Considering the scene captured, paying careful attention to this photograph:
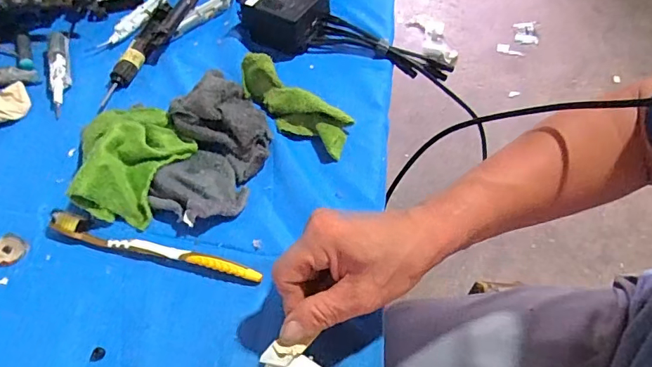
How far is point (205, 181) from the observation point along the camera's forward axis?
41.7 cm

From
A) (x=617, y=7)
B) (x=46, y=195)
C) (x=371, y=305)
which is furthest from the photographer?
(x=617, y=7)

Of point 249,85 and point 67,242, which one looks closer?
point 67,242

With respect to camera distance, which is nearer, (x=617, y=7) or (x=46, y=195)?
(x=46, y=195)

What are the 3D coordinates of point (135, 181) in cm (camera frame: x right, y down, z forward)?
(-16.6, -0.2, 41.6)

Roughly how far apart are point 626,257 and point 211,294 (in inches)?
39.57

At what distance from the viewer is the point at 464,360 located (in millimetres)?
424

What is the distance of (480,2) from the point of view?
5.175ft

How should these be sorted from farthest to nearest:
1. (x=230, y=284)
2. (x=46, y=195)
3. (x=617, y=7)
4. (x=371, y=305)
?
(x=617, y=7), (x=46, y=195), (x=230, y=284), (x=371, y=305)

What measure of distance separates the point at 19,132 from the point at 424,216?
408mm

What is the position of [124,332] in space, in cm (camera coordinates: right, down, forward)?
(-14.9, 11.0, 36.0)

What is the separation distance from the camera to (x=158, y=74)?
525 mm

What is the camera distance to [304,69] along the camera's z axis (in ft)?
1.675

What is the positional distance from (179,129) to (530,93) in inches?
47.57

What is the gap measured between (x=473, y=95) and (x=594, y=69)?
39.0 cm

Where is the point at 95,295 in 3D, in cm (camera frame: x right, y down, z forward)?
(-17.9, 8.7, 37.7)

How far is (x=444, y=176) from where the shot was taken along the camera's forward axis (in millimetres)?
1158

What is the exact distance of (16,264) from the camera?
39.2 centimetres

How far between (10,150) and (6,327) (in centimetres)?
18.1

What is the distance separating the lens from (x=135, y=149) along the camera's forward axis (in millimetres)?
419

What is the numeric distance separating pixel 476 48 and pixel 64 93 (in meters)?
1.229

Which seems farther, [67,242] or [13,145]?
[13,145]

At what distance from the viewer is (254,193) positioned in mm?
422
